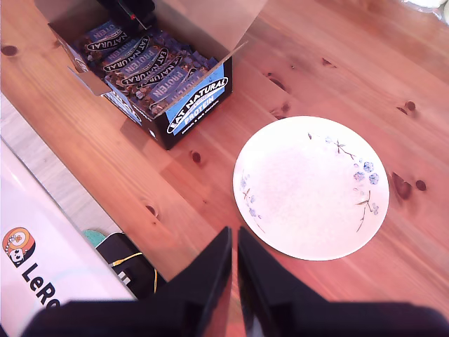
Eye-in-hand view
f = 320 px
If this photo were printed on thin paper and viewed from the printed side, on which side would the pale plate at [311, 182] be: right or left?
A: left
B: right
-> B: right
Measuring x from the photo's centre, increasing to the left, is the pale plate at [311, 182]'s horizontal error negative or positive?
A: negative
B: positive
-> A: negative
